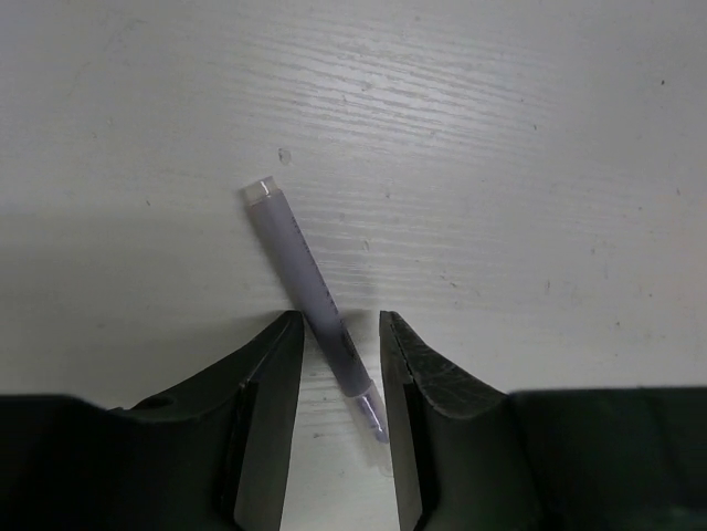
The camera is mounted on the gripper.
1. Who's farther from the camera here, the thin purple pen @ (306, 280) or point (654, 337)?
That's point (654, 337).
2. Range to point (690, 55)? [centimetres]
Point (690, 55) sits about 18 centimetres away.
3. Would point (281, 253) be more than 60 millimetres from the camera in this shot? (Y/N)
Y
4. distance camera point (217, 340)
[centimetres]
The depth is 15 centimetres.
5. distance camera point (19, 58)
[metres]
Roughly 0.12 metres from the viewpoint.
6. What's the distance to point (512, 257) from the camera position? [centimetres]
17 centimetres, roughly.
